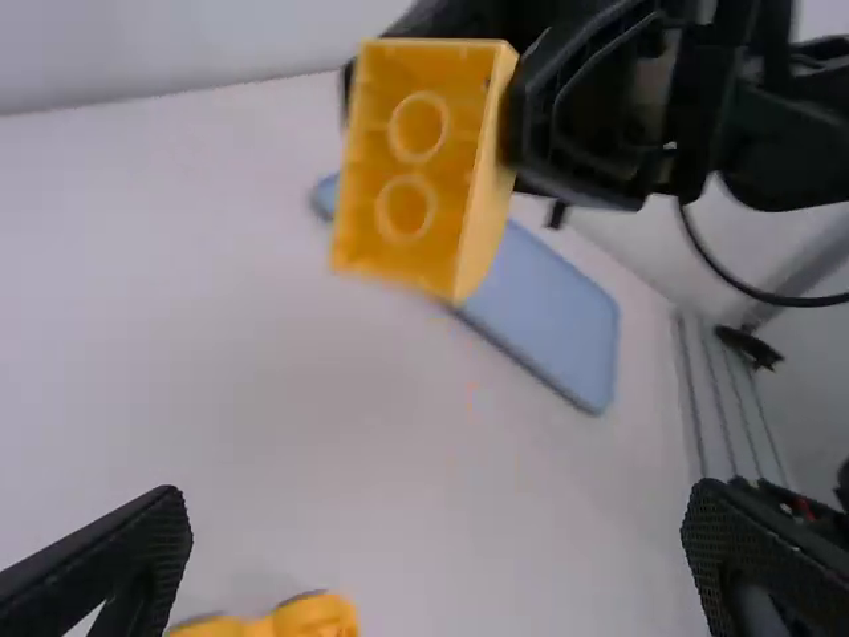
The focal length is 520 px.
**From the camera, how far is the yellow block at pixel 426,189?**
3.3 inches, roughly.

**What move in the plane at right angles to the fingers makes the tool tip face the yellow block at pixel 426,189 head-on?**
Shift it 0.1 inches left and 2.2 inches up.

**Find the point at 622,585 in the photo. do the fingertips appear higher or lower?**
In the photo, the fingertips appear higher than the point at 622,585.

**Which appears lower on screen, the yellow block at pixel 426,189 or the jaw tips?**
The jaw tips are lower in the camera image.

